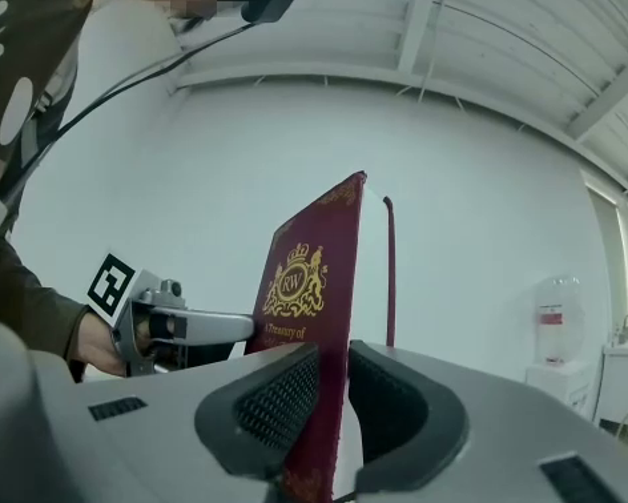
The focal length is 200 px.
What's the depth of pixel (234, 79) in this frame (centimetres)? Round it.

In this image, the depth of pixel (234, 79) is roughly 133 cm.

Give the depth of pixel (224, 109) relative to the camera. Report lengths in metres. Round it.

From the viewpoint of this photo, pixel (224, 109) is 1.24 m away.

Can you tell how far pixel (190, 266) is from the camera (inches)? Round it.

The distance between the lens and pixel (190, 266) is 38 in.

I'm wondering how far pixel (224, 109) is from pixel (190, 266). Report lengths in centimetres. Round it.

The distance of pixel (190, 266) from pixel (224, 109) is about 115 cm.

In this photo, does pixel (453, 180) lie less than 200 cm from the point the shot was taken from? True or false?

True

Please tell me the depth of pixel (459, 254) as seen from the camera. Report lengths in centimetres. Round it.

Pixel (459, 254) is at a depth of 86 cm.

